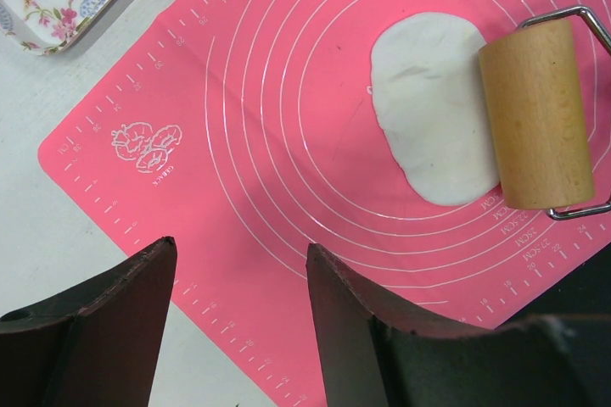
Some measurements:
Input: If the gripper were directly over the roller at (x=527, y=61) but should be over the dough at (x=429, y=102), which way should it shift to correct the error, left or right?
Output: Left
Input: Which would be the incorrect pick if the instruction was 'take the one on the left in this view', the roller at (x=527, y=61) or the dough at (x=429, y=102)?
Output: The roller
